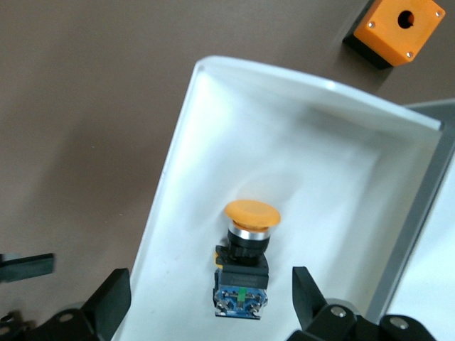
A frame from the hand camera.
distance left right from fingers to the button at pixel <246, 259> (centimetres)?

Right 2.3 cm

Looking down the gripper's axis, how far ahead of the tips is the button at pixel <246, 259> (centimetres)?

~2.5 cm

